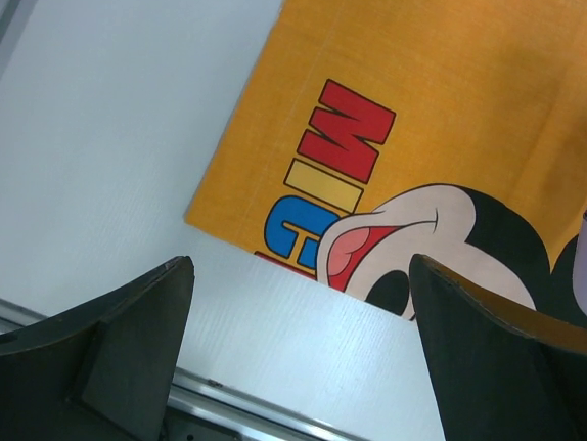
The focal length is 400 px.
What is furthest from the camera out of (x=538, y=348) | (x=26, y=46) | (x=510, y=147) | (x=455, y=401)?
(x=510, y=147)

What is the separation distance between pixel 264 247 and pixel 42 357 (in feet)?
1.016

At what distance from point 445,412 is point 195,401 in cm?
32.0

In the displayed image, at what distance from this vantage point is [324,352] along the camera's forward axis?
1.288 ft

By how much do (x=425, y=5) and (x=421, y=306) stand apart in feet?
1.139

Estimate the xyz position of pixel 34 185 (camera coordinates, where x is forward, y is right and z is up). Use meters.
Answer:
(0.348, -0.227, 0.030)

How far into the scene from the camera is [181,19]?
0.351 m

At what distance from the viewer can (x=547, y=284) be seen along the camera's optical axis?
416mm

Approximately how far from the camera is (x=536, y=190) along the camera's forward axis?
404 mm

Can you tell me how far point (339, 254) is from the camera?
0.385 meters

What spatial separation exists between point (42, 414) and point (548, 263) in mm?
466

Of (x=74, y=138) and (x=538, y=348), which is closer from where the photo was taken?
(x=538, y=348)

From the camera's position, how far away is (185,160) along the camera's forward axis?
36.1cm

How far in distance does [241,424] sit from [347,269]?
0.594ft

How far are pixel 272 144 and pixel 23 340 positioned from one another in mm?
309

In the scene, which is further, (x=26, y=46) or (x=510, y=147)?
(x=510, y=147)

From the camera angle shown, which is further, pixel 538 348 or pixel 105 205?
pixel 105 205

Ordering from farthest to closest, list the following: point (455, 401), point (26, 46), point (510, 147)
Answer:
1. point (510, 147)
2. point (26, 46)
3. point (455, 401)

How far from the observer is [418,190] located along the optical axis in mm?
389

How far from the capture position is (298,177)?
0.374m

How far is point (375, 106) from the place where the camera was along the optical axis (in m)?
0.378

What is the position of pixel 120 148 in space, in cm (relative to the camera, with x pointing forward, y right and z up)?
(35.4, -15.4, 6.4)

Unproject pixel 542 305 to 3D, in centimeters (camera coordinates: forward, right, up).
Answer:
(41.7, 26.4, -9.0)
